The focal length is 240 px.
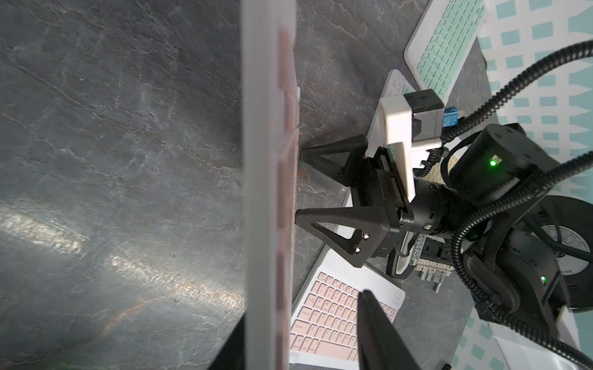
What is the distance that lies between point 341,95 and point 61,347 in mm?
340

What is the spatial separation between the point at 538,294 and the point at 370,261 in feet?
0.719

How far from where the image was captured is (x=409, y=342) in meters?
0.535

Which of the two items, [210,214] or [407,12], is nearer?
[210,214]

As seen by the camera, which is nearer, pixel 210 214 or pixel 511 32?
pixel 210 214

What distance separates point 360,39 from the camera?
29.5 cm

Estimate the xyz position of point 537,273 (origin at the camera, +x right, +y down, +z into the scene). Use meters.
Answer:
(0.224, 0.077, 0.213)

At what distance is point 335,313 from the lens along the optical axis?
1.206ft

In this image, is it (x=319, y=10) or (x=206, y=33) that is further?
(x=319, y=10)

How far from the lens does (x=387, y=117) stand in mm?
183

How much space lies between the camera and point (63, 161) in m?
0.182

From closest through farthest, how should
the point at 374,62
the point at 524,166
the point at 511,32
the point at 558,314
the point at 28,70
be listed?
the point at 28,70, the point at 524,166, the point at 558,314, the point at 374,62, the point at 511,32

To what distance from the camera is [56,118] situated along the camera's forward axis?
0.573 ft

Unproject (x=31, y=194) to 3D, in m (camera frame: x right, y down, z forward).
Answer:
(-0.178, 0.005, 0.178)

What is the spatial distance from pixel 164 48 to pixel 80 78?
59 millimetres

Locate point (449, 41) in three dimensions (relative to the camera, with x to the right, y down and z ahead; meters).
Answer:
(0.272, -0.238, 0.392)

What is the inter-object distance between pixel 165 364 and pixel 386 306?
34.2 centimetres

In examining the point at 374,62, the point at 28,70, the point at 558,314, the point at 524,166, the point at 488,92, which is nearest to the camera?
the point at 28,70

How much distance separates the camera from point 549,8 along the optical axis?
0.379 metres

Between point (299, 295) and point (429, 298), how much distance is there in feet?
1.280

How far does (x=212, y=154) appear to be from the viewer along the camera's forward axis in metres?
0.232

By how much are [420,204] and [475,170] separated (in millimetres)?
58

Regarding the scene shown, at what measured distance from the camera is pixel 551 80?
18.48 inches
